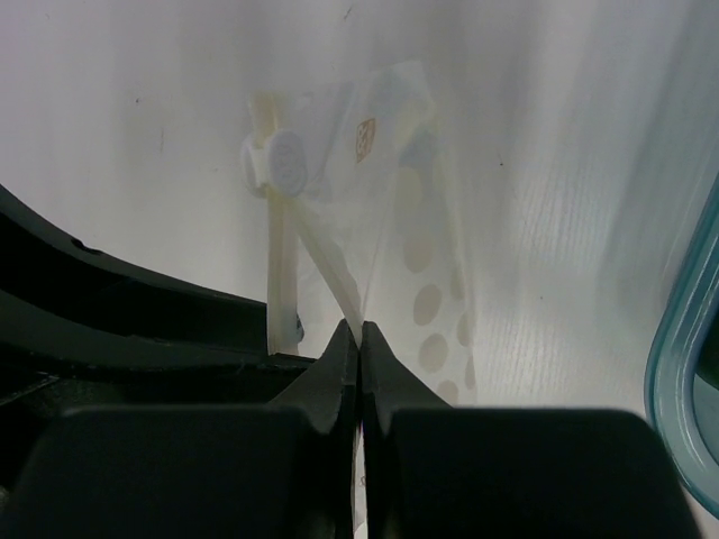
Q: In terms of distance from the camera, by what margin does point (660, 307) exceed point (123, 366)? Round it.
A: 14 cm
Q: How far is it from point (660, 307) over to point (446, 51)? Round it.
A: 18 cm
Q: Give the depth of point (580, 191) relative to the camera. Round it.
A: 24 cm
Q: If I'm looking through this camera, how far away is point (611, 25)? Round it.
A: 21 cm
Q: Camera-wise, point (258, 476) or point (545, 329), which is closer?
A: point (258, 476)
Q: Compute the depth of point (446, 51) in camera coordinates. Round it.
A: 24 cm
